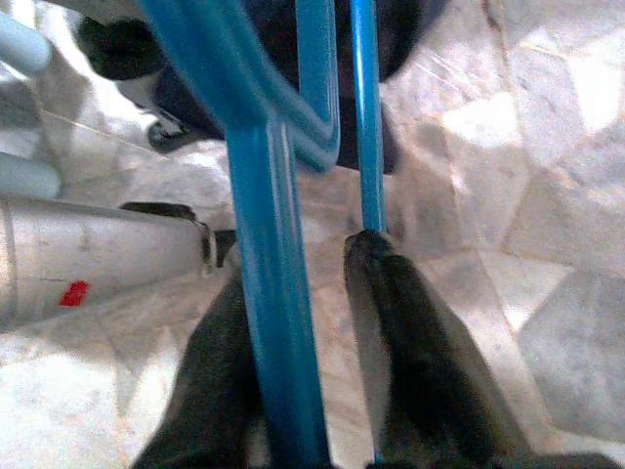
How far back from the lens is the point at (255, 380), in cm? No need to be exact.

Roughly 6 cm from the viewpoint.

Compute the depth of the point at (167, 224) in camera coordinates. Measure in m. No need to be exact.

The camera is 0.36 m from the point at (167, 224).

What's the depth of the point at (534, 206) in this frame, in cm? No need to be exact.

74 cm from the camera.

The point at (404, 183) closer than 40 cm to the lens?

no

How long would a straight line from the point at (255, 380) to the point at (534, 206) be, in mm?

About 806 mm apart.

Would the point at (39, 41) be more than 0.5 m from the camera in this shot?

yes

